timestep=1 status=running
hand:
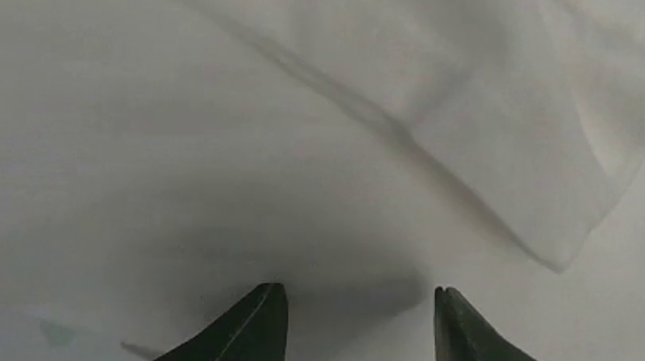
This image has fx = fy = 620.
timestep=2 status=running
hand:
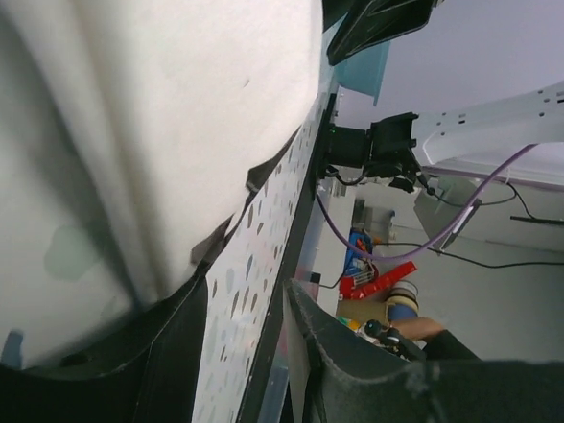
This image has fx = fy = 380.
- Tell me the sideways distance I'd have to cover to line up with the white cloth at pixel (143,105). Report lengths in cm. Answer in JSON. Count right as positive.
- {"right_cm": -1.8}
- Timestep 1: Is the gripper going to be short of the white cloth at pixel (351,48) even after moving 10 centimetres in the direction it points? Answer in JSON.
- {"value": false}
